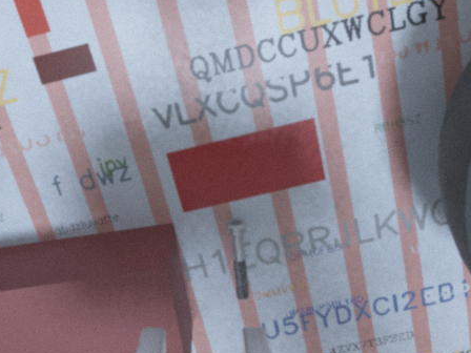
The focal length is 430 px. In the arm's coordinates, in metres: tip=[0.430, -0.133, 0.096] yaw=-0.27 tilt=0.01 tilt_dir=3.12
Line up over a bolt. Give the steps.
Bolt: pixel (239, 255)
Spot straight below the gripper: (204, 236)
Error right in the picture ≈ 0.013 m
Error up in the picture ≈ -0.006 m
Picture right, in the arm's axes = (cos(yaw), sin(yaw)) = (cos(-0.27), sin(-0.27)) = (0.964, -0.267)
Picture up, in the arm's axes = (-sin(yaw), cos(yaw)) = (0.267, 0.964)
Move = error right * picture right + error up * picture up = 0.013 * (0.964, -0.267) + (-0.006) * (0.267, 0.964) = (0.011, -0.009) m
Target = tip + move = (0.430, -0.133) + (0.011, -0.009) = (0.441, -0.142) m
Length of the move = sqrt(0.011^2 + (-0.009)^2) = 0.014 m
Lined up before moving (within 0.02 m)? 0.014 < 0.02, so yes
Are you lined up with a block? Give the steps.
Block: pixel (24, 322)
Spot straight below the gripper: (204, 236)
Error right in the picture ≈ -0.060 m
Error up in the picture ≈ -0.015 m
Picture right, in the arm's axes = (cos(yaw), sin(yaw)) = (cos(-0.27), sin(-0.27)) = (0.964, -0.267)
Picture up, in the arm's axes = (-sin(yaw), cos(yaw)) = (0.267, 0.964)
Move = error right * picture right + error up * picture up = -0.060 * (0.964, -0.267) + (-0.015) * (0.267, 0.964) = (-0.062, 0.002) m
Target = tip + move = (0.430, -0.133) + (-0.062, 0.002) = (0.368, -0.131) m
Length of the move = sqrt((-0.062)^2 + 0.002^2) = 0.062 m
Lined up (within 0.02 m)? 0.062 >= 0.02, so no
